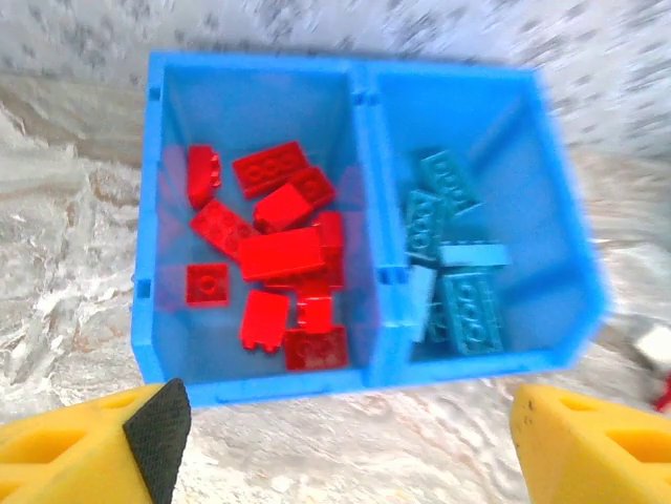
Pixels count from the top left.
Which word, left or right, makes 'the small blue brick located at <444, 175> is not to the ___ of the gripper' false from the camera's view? Right
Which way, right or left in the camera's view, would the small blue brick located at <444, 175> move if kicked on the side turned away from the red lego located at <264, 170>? Left
